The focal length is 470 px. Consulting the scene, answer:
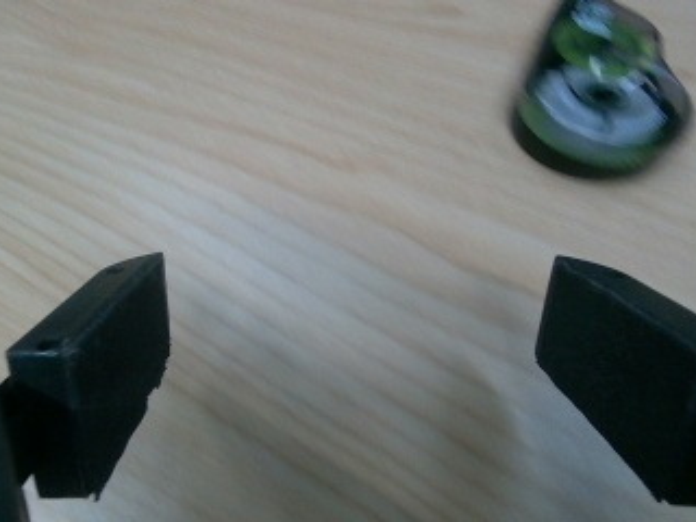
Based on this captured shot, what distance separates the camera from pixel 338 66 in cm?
17.4

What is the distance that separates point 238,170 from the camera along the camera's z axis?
146 millimetres

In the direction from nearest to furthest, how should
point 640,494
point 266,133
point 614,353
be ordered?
1. point 614,353
2. point 640,494
3. point 266,133

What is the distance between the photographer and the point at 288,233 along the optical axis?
0.14m

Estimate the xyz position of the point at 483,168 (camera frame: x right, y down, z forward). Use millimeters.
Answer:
(42, -29, 151)

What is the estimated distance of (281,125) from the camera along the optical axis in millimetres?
157

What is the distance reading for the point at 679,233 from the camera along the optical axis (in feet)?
0.47

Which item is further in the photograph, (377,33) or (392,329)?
(377,33)

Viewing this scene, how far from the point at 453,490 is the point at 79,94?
171 mm

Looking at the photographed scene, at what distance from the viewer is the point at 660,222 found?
144 mm

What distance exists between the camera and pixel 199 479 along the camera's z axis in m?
0.10

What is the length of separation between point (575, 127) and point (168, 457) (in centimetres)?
14.2

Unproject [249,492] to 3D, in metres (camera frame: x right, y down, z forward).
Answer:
(-0.021, 0.050, 0.100)

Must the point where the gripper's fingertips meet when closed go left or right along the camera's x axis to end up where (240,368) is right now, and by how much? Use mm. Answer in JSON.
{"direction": "left", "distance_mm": 25}

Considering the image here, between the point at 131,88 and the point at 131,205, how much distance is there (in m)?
0.05

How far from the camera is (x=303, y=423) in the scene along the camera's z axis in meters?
0.11

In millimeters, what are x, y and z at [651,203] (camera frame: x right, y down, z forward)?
(89, -17, 147)

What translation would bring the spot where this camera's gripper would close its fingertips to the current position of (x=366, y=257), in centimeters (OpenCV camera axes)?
(0.6, -0.9, 1.9)

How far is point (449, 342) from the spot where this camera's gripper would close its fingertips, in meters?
0.03

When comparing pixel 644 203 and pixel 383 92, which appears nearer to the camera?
pixel 644 203

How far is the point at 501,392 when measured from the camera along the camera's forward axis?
115 millimetres

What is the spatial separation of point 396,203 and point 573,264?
0.201ft

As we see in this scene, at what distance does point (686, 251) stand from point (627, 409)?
8.3 centimetres

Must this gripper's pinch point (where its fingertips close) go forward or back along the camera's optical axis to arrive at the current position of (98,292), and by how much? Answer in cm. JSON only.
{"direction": "back", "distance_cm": 4.0}

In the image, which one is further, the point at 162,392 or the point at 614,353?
the point at 162,392

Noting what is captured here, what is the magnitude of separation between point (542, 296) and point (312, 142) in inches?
3.26

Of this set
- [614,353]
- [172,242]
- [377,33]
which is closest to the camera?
[614,353]
